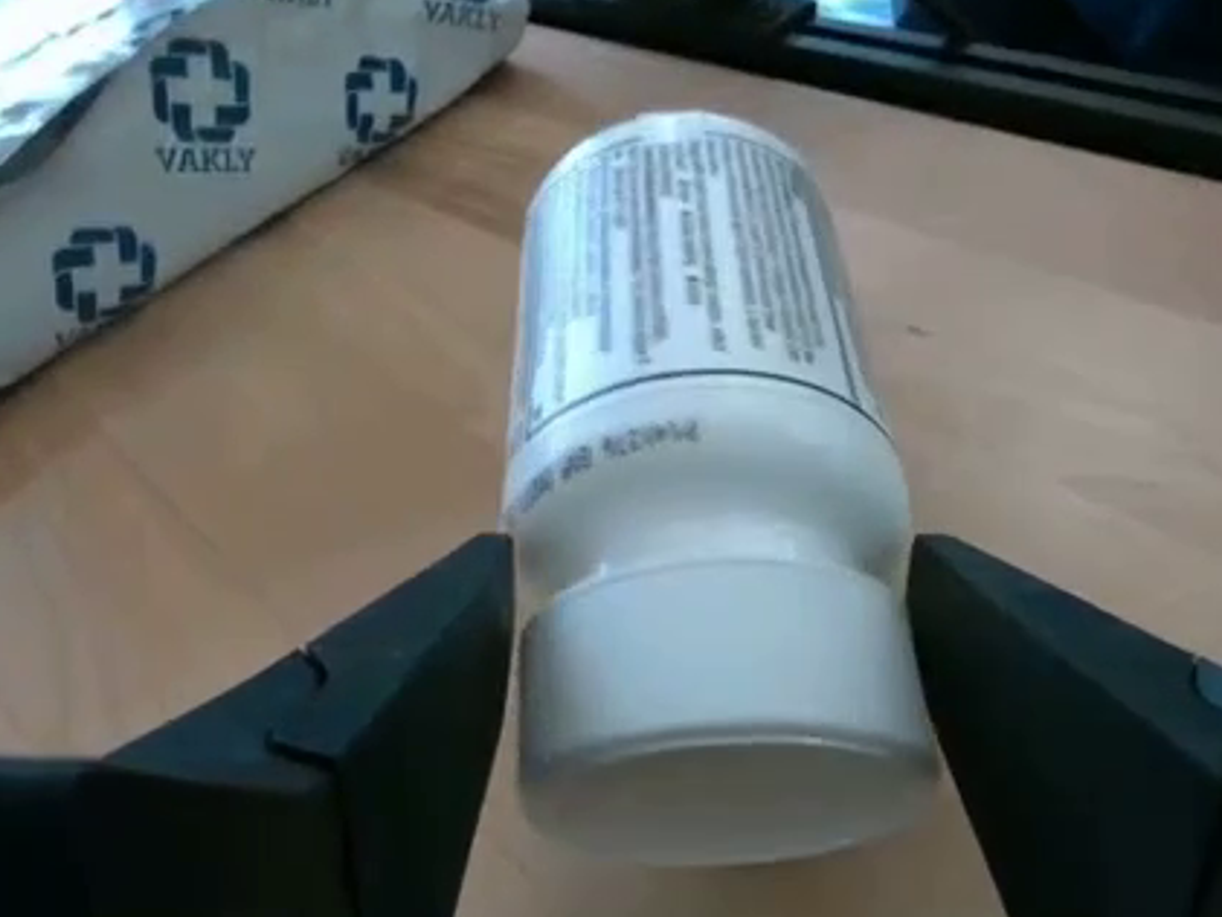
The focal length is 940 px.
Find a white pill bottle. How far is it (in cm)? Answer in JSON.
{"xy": [700, 468], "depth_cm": 9.6}
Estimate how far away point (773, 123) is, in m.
0.250
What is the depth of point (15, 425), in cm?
21.2
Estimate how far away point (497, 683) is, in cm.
9.6
